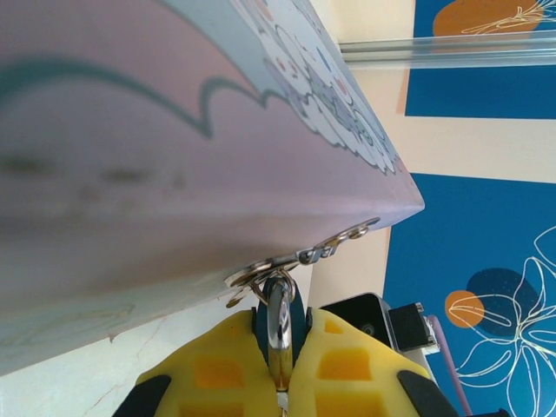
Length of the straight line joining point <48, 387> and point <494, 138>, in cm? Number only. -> 68.9
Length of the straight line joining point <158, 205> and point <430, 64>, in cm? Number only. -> 72.6
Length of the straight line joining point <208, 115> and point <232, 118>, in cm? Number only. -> 0.7
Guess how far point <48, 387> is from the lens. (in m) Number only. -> 0.155
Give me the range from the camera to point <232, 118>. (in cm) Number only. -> 6.8
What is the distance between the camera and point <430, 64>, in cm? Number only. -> 64.9
